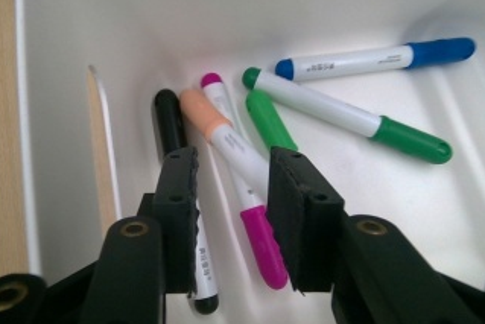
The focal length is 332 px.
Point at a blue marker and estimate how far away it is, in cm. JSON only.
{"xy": [368, 58], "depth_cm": 21.5}
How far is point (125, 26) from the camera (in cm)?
15.4
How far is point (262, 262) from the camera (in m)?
0.190
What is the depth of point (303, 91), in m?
0.210
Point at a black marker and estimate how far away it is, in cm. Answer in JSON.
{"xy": [169, 124], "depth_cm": 19.9}
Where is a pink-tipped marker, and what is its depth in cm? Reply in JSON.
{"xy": [215, 89], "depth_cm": 21.2}
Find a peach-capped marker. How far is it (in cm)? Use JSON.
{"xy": [222, 131], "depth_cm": 19.6}
